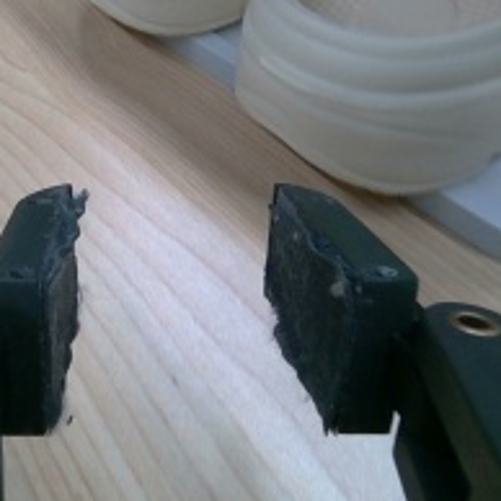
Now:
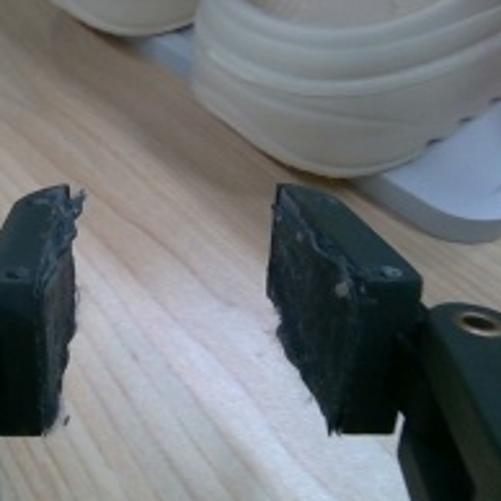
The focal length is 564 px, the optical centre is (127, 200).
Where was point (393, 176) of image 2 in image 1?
[453, 194]
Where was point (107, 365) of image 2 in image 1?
[145, 390]
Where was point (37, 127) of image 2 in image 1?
[68, 131]
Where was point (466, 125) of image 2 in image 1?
out of view
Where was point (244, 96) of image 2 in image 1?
[297, 107]
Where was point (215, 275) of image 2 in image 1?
[259, 295]
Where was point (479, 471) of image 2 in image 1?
on the gripper
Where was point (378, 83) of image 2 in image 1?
[447, 98]
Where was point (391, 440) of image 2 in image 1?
hidden
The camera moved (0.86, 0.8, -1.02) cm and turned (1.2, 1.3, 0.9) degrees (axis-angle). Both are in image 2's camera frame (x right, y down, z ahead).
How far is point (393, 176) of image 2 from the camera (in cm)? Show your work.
In image 1: (453, 194)
Lens distortion: small
Corrected for the turn = (453, 194) rotated by (-1.2, -1.3, -0.9) degrees = (436, 201)
Disparity in x = 436 − 393 = 43 px
Pixels from centre = 436 − 127 = 309 px
Depth = (focal length × move right − pixels from centre × move ahead) / disparity = (564 × 0.86 − 309 × (-1.02)) / 43 = (485.04 − (-315.18)) / 43 = 800.22 / 43 = 18.6 cm
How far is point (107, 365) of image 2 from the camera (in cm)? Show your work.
In image 1: (145, 390)
Lens distortion: small
Corrected for the turn = (145, 390) rotated by (-1.2, -1.3, -0.9) degrees = (135, 403)
Disparity in y = 403 − 365 = 38 px
Pixels from centre = 403 − 200 = 203 px
Depth = (focal length × move down − pixels from centre × move ahead) / disparity = (564 × 0.8 − 203 × (-1.02)) / 38 = (451.2 − (-207.06)) / 38 = 658.26 / 38 = 17.3 cm
